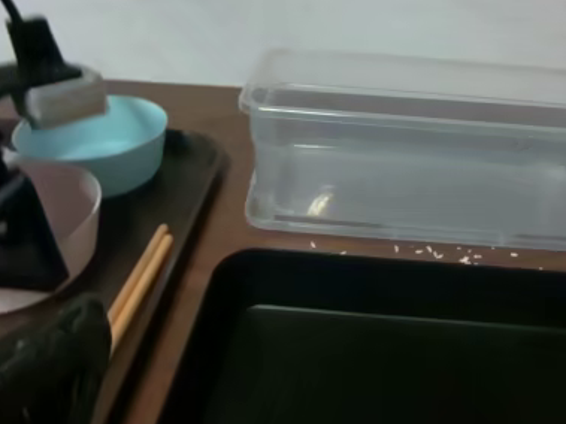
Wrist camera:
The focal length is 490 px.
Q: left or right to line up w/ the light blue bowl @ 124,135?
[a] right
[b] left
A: [b] left
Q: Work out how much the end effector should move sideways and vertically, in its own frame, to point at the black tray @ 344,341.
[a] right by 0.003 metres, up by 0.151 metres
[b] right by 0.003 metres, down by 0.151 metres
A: [b] right by 0.003 metres, down by 0.151 metres
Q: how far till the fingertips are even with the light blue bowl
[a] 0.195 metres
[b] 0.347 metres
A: [b] 0.347 metres
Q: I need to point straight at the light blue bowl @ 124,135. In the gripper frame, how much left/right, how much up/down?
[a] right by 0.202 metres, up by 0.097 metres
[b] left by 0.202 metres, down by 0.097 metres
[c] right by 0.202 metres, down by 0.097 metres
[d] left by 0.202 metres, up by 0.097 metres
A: [b] left by 0.202 metres, down by 0.097 metres
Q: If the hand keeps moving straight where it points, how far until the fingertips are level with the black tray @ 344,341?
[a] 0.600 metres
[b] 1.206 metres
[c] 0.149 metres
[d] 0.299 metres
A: [c] 0.149 metres
